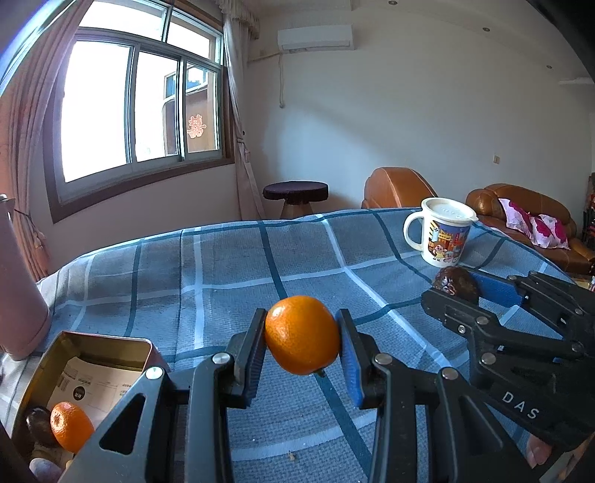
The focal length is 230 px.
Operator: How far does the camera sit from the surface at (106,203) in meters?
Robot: 0.85
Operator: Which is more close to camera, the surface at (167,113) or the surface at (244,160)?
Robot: surface at (167,113)
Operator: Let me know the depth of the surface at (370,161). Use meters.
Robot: 2.21
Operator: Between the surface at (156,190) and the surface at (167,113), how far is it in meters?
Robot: 0.66
